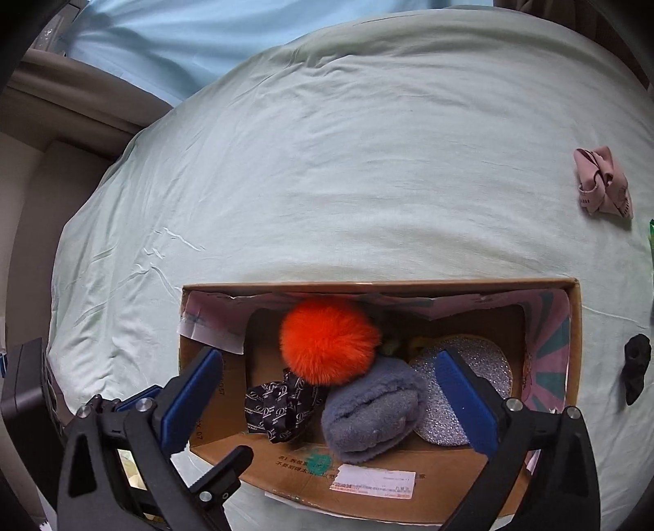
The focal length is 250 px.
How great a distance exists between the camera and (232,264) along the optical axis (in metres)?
0.32

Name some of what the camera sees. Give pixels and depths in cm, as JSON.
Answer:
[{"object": "orange pom-pom", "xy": [329, 341], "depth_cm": 16.1}]

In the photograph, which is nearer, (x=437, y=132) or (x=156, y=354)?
(x=437, y=132)

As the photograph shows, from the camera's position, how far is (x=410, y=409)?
0.508 feet

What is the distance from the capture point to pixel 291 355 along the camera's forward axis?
17.4cm

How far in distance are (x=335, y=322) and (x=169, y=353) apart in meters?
0.34

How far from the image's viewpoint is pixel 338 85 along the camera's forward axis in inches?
11.73

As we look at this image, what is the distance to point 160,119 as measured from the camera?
22.40 inches

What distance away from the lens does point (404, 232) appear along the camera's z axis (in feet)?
0.77

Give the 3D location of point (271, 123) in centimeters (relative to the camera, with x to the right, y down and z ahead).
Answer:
(-8.7, -24.8, 33.9)

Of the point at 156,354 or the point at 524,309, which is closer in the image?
the point at 524,309

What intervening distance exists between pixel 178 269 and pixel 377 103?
1.290ft

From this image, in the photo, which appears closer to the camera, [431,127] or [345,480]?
[345,480]

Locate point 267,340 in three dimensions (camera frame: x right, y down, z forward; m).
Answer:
(-0.066, 0.069, 0.271)

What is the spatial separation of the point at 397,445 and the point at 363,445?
73mm

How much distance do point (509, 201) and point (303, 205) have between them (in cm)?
23.0

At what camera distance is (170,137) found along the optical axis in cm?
51.0

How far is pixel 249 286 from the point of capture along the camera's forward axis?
0.584 ft
